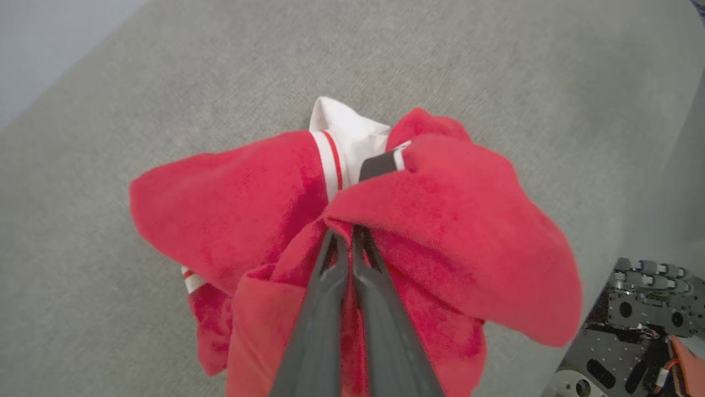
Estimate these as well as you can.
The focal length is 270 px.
<question>The surface at 579,115 is how far from the camera in centimetres?</question>
<answer>23.6 cm.</answer>
<question>Quick one: depth of the surface at 108,200 in centimetres?</question>
<answer>19.0 cm.</answer>
<question>Any idea how far the surface at 521,94 is from the surface at 163,321 in centimetres?</question>
<answer>32.5 cm.</answer>
